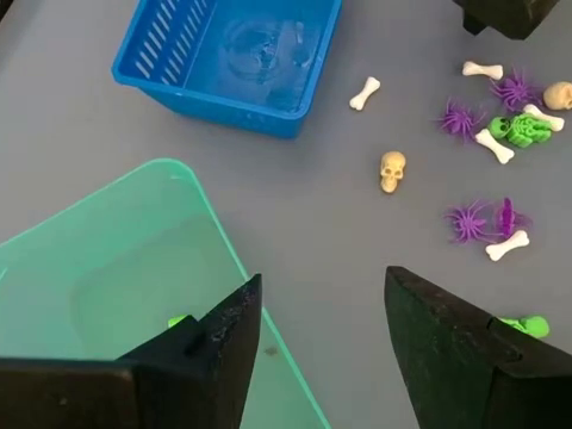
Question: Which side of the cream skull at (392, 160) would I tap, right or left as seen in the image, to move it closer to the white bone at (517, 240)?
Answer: Left.

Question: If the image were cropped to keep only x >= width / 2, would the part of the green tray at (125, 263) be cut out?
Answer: Yes.

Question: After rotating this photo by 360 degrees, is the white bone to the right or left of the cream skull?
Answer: Right.

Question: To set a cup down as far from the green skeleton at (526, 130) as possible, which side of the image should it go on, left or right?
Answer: Left.

